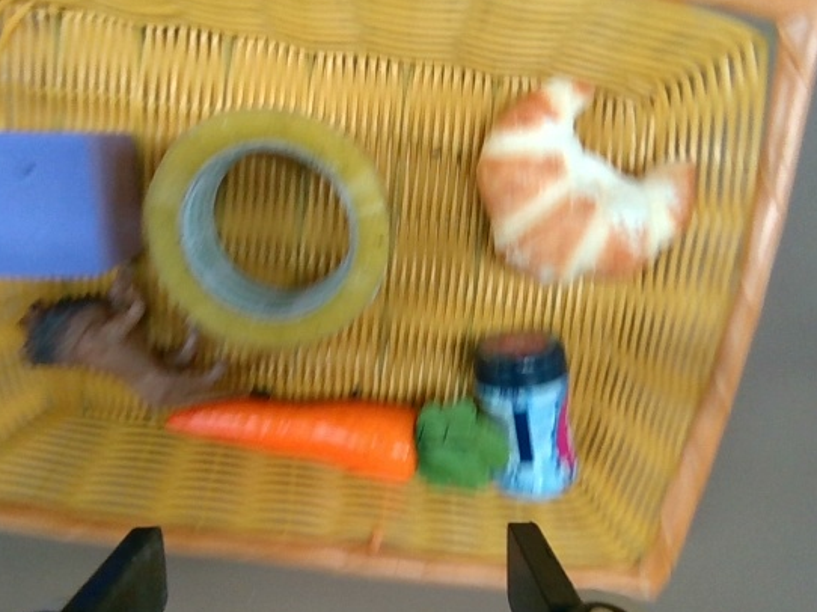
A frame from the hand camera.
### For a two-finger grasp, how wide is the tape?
It's about 4.4 inches across.

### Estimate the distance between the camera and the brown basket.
Close to 11.0 inches.

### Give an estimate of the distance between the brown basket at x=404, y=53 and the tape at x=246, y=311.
It's about 5.7 inches.

